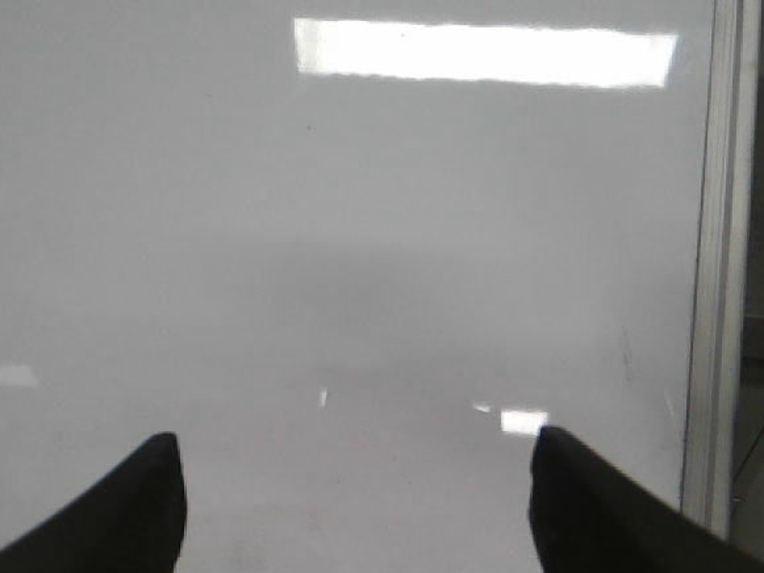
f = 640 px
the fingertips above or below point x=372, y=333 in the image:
below
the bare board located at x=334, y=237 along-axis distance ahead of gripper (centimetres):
18.2
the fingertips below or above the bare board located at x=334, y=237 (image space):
below
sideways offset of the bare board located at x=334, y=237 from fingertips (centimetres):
1.1 to the left
